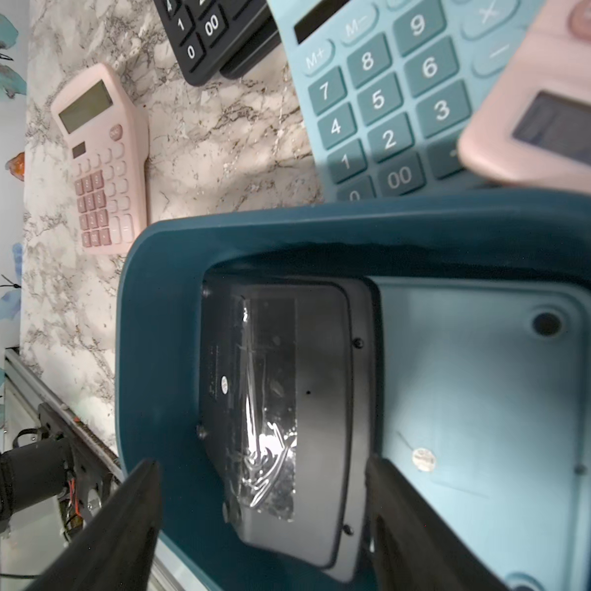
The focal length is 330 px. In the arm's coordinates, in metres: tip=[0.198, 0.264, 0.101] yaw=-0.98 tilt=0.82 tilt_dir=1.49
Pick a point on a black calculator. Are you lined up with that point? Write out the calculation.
Black calculator: pixel (291, 389)
Spot straight below the gripper: (333, 431)
Offset right in the image ≈ -0.018 m
Offset up in the image ≈ 0.012 m
Image right, in the arm's axes = (cos(yaw), sin(yaw)) = (cos(-0.98), sin(-0.98)) = (0.557, -0.830)
Image up, in the arm's axes = (-sin(yaw), cos(yaw)) = (0.830, 0.557)
Move = offset right * image right + offset up * image up = -0.018 * (0.557, -0.830) + 0.012 * (0.830, 0.557) = (0.000, 0.022) m
Goal = tip + move = (0.198, 0.264) + (0.000, 0.022) = (0.198, 0.286) m
Length of the move = sqrt(0.000^2 + 0.022^2) = 0.022 m
Lined up (within 0.02 m)? 0.022 >= 0.02, so no
